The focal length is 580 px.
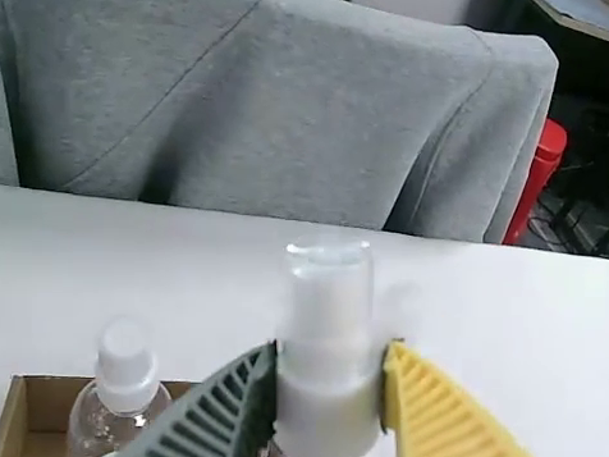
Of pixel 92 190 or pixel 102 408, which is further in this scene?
pixel 92 190

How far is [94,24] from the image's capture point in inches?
14.84

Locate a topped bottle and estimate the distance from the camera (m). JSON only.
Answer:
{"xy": [123, 394], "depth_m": 0.217}

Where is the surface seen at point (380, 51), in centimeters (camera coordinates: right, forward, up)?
(5.3, 40.2, 12.3)

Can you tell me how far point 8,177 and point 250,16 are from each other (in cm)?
22.1

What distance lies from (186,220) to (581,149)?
1.794 meters

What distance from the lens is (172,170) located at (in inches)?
18.06

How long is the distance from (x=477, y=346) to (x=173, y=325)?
0.777 feet

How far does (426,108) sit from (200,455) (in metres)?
0.388

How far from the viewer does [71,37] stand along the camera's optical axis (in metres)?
0.383

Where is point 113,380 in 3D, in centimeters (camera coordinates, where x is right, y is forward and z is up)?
(-6.9, 21.2, -5.5)

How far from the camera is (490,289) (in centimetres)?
51.2

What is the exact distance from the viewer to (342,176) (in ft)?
1.558

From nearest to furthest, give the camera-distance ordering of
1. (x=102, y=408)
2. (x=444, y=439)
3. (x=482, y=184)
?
(x=444, y=439), (x=102, y=408), (x=482, y=184)

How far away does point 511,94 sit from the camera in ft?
1.464

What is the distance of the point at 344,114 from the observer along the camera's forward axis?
16.99 inches

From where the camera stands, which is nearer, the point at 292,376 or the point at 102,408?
the point at 292,376

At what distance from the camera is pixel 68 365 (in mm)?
355
